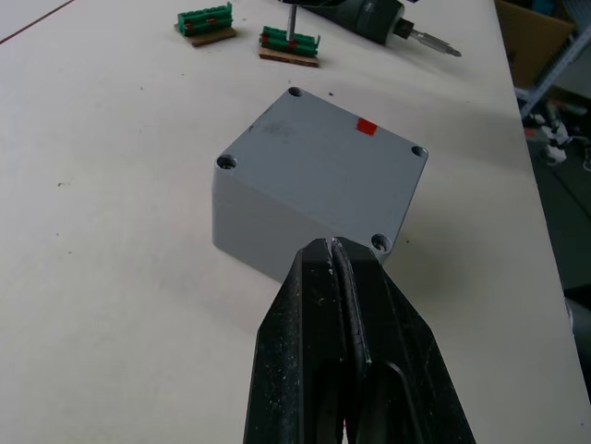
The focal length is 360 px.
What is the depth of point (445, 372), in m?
0.06
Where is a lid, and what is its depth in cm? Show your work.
Pixel: (323, 166)
Opposite edges: (249, 128), (408, 205)
Size in pixels = √((408 − 249)² + (205 − 128)²) = 177 px
True size ≈ 7.5 cm
Distance from the camera = focal length × true size ÷ size in pixels = 360 × 7.5 ÷ 177 = 15.3 cm
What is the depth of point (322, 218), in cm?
13.7
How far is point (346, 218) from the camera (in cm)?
13.9
